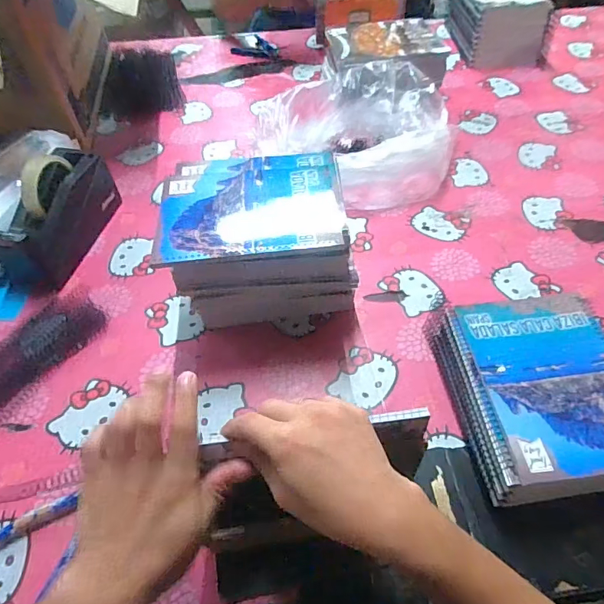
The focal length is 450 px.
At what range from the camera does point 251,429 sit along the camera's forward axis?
0.304 meters

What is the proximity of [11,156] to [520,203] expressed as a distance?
0.783m

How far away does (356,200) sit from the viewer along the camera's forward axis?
716 mm

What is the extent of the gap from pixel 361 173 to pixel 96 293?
1.389 ft

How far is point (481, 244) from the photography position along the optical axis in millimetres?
665

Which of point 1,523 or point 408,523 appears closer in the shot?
point 408,523

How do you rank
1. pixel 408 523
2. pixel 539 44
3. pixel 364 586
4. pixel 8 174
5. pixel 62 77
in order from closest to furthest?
1. pixel 408 523
2. pixel 364 586
3. pixel 8 174
4. pixel 62 77
5. pixel 539 44

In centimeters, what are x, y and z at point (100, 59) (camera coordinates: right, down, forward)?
(-43.4, -52.5, 100.6)

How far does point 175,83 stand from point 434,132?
59.5 centimetres

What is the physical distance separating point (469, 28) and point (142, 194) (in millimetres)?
787

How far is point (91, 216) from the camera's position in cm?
69.6

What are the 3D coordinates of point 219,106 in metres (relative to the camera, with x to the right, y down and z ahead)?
(-0.169, -0.404, 0.950)

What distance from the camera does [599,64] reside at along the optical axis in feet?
3.315

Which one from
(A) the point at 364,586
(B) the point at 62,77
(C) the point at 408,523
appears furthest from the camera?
(B) the point at 62,77

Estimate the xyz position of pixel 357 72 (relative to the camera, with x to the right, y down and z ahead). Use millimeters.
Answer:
(96, -389, 772)

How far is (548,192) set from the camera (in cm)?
73.2

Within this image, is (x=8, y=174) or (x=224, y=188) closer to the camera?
(x=224, y=188)

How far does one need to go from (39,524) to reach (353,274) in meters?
0.423

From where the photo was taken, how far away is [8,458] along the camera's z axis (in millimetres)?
498

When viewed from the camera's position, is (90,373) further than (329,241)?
Yes

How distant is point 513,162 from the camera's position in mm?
788

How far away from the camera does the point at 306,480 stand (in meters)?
0.281

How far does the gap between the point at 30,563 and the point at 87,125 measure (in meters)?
0.740
